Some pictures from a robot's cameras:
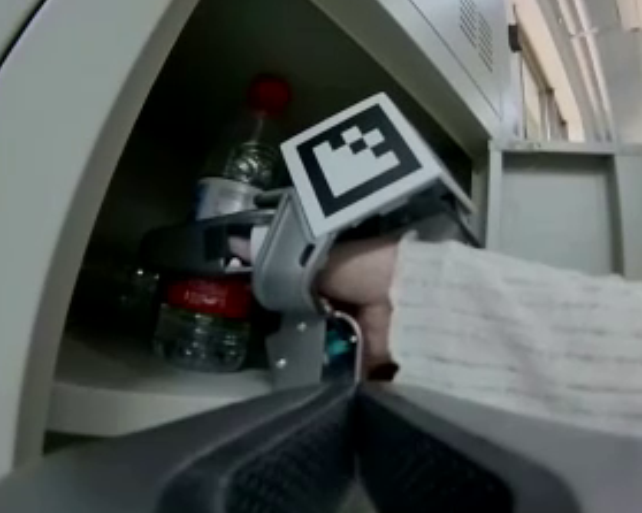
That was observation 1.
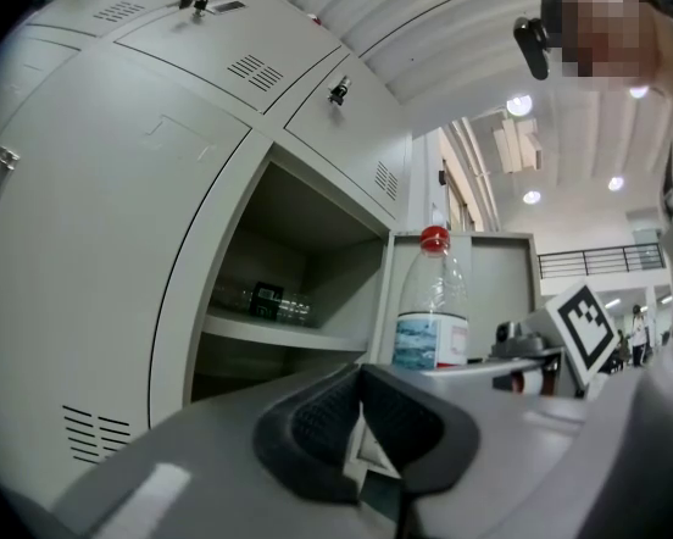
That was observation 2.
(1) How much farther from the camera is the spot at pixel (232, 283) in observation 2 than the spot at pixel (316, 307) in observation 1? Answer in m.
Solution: 0.326
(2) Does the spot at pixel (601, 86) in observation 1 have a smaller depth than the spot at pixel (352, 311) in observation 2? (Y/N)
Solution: N.
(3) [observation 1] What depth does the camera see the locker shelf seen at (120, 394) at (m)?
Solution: 0.130
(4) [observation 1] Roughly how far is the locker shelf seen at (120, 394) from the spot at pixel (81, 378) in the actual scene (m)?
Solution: 0.018
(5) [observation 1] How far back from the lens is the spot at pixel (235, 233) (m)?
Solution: 0.188
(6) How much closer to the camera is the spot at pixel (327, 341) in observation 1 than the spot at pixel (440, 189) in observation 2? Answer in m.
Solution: 1.762
